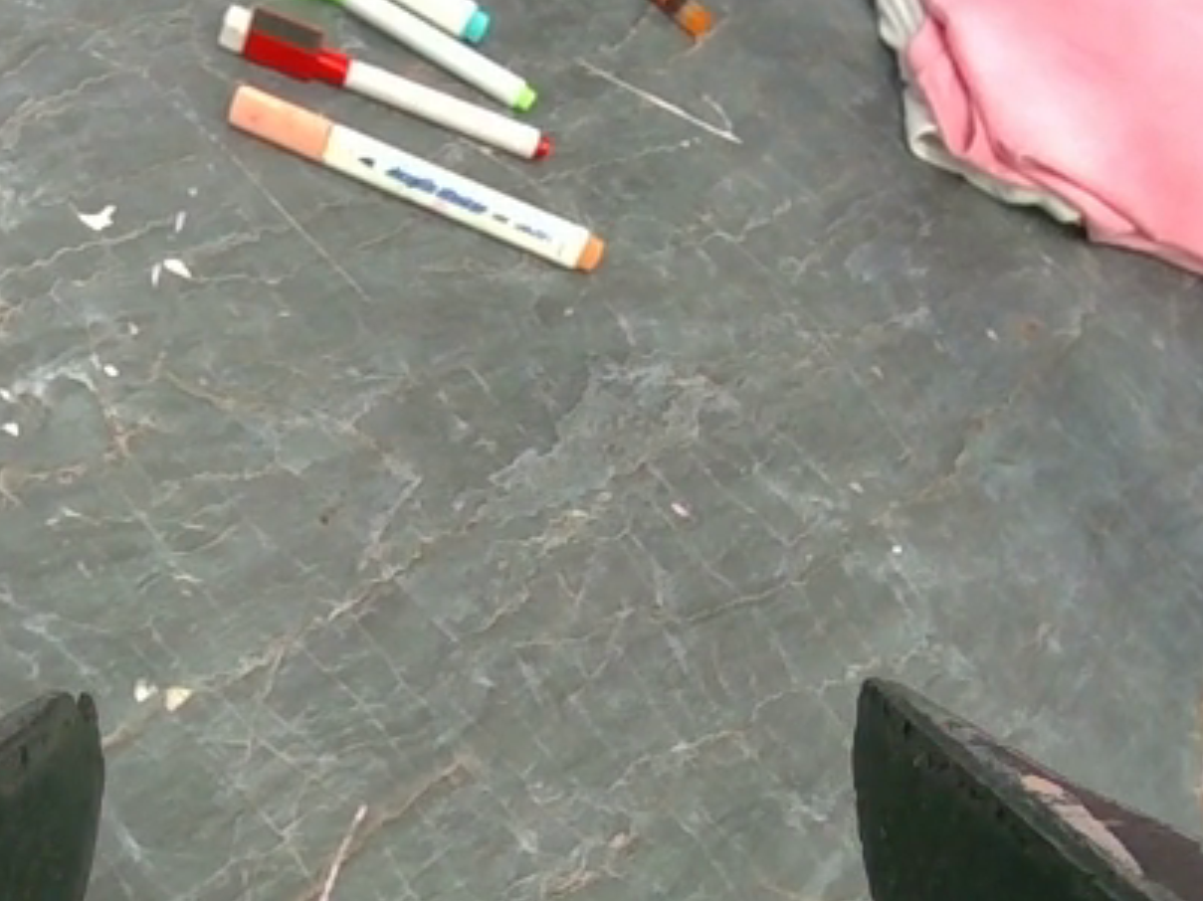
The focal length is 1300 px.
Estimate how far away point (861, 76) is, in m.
0.56
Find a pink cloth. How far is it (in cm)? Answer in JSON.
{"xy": [1082, 70], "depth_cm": 56.5}
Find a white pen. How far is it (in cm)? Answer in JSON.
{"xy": [264, 114], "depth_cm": 38.6}
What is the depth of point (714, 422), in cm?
40.8
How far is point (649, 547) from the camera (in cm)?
37.0
